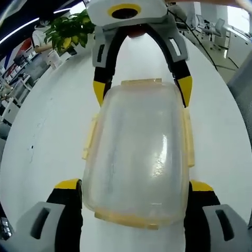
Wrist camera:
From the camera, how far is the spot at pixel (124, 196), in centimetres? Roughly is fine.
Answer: 9 cm
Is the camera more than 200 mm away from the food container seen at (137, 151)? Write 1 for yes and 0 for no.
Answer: 0
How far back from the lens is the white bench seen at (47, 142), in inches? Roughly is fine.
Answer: 10 in
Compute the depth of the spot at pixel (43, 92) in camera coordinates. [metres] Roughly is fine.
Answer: 0.47 m
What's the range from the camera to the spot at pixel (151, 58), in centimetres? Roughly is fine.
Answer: 32 cm
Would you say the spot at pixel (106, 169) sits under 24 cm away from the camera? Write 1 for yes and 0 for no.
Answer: 1
